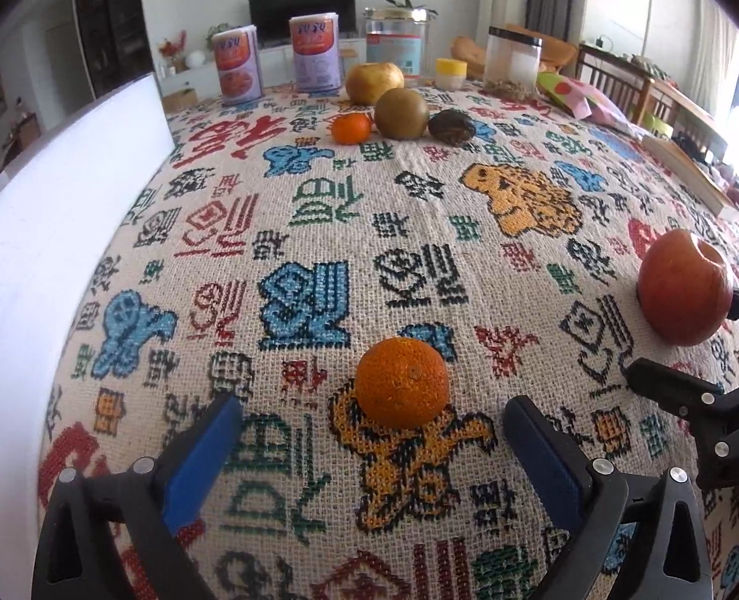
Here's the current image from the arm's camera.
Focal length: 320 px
Q: Camera-to-surface at 197,220 range?
A: 185 millimeters
Q: The surface at 126,394 is how far from the camera?
A: 110 millimeters
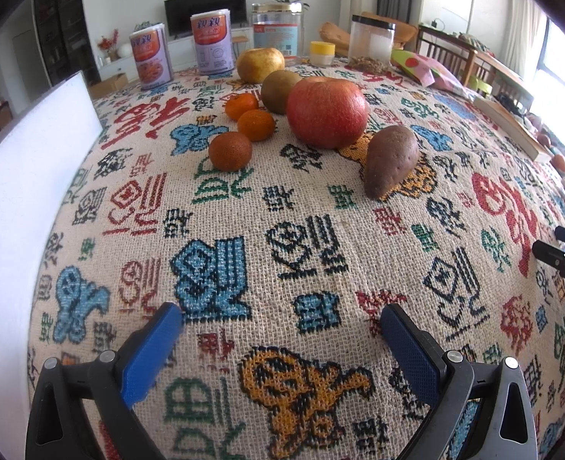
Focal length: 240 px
Q: Camera-to-surface at 346,280 range?
A: 119 millimeters
Q: The surface at 228,91 is how far from the camera?
A: 272 millimeters
